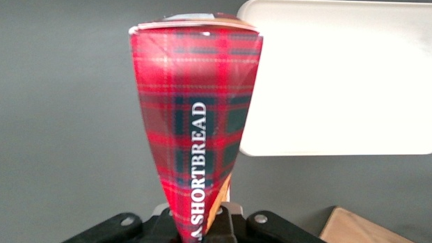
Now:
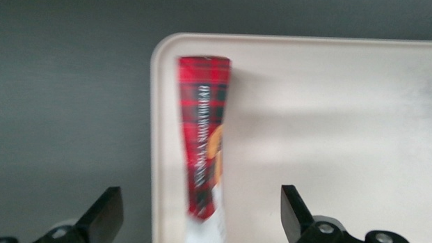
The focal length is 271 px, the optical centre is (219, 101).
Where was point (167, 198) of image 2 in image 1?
hidden
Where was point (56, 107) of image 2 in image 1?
hidden
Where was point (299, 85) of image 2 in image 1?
[331, 33]
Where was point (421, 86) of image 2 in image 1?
[419, 35]
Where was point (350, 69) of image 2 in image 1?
[367, 22]
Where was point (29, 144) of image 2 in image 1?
hidden
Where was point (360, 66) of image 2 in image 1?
[374, 20]
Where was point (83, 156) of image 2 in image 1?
hidden
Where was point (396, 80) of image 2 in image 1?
[401, 31]
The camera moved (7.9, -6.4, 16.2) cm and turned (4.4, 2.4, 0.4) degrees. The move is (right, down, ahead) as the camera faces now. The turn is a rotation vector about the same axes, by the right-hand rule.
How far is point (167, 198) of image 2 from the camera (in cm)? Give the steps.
Match in image 1: hidden, so can't triangulate
Depth by eye ≈ 31.3 cm
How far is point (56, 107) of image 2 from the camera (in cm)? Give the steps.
Match in image 1: hidden, so can't triangulate
Depth by eye ≈ 29.7 cm
